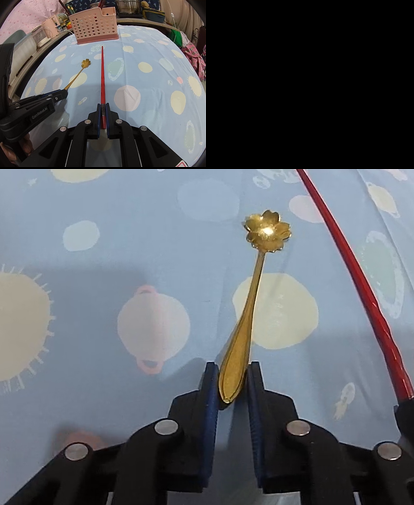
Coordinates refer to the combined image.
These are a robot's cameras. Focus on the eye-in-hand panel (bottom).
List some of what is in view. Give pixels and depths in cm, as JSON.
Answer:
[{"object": "chopstick", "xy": [355, 265], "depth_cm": 16.9}, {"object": "blue patterned tablecloth", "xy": [38, 221], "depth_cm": 15.6}, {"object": "gold spoon", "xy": [256, 289], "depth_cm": 15.4}]

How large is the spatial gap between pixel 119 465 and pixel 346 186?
0.253 meters

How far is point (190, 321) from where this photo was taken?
142mm

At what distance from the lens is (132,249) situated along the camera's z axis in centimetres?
15.6

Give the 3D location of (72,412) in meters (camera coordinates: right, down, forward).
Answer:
(-0.059, 0.034, 0.118)

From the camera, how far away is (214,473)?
0.113 m

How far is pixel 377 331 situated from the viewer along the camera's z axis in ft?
0.495

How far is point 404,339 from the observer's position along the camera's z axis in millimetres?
151

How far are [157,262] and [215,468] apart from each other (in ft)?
0.350

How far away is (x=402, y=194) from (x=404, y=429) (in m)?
0.231

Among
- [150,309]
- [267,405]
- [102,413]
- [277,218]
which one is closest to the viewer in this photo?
[267,405]

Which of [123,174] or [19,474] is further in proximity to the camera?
[123,174]

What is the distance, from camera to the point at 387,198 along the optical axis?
0.211 metres

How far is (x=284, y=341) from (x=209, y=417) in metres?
0.067

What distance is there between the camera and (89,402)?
12.1 centimetres

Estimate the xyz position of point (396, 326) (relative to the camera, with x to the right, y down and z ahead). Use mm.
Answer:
(115, -3, 155)

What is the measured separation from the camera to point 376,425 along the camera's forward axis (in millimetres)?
128

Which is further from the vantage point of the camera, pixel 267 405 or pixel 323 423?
pixel 323 423
